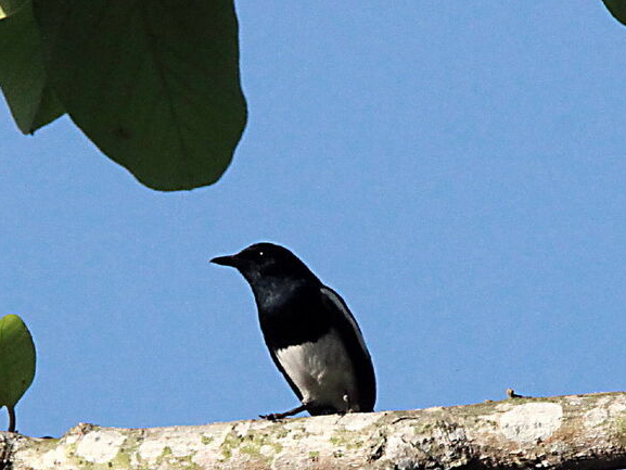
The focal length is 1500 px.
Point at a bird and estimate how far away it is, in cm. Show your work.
Pixel: (307, 333)
Endpoints: (253, 244), (355, 411)
Size in the image = √((355 - 253)² + (411 - 244)²) = 196 px
True size ≈ 12.3 cm
Distance from the camera = focal length × true size / size in the image = 1500 × 12.3 / 196 = 94.1 cm
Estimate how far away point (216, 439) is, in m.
0.53
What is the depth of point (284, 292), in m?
0.95
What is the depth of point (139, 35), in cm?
48.8
